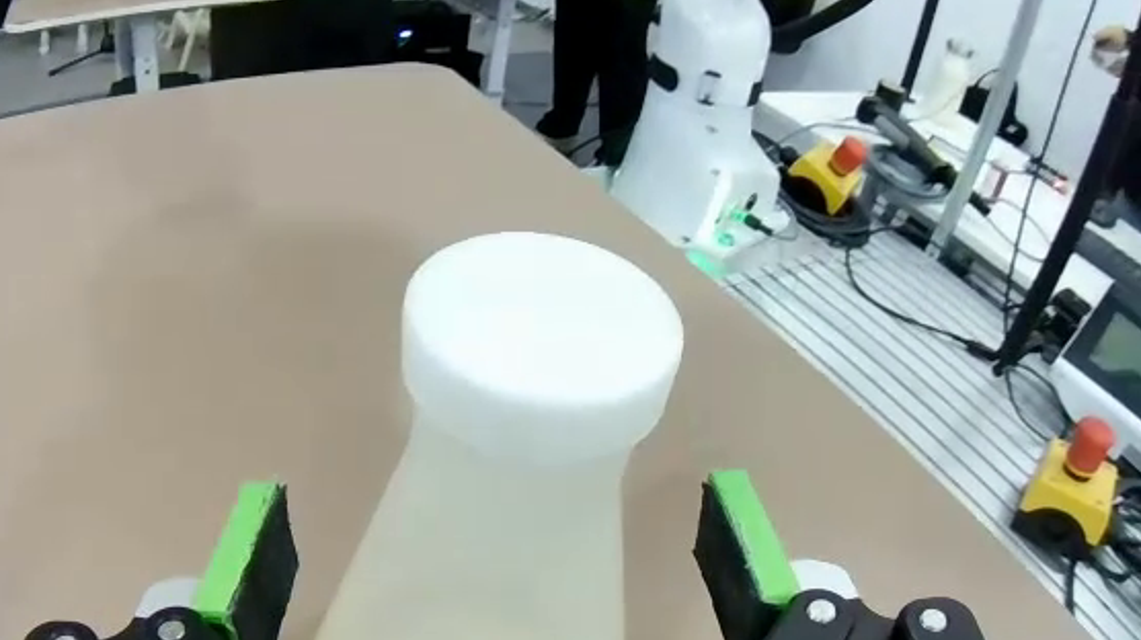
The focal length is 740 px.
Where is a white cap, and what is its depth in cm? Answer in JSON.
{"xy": [544, 341], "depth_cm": 11.9}
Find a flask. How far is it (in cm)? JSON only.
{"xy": [470, 628], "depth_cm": 14.3}
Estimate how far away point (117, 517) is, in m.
0.27
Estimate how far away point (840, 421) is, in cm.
36.9
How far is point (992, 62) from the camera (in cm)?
199.6
